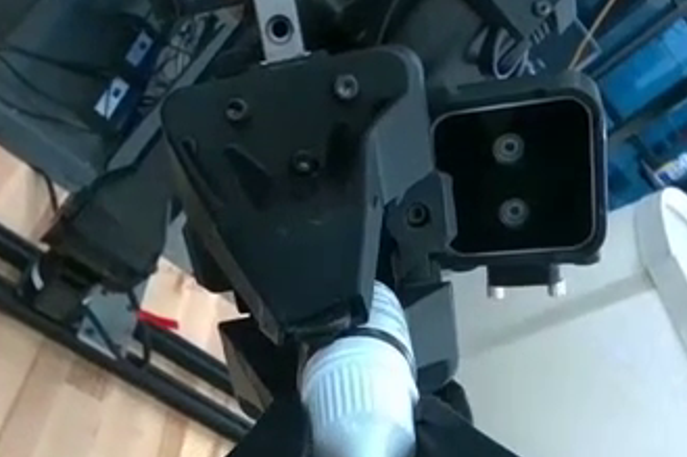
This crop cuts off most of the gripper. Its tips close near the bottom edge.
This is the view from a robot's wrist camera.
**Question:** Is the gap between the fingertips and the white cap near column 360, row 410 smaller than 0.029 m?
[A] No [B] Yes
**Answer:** B

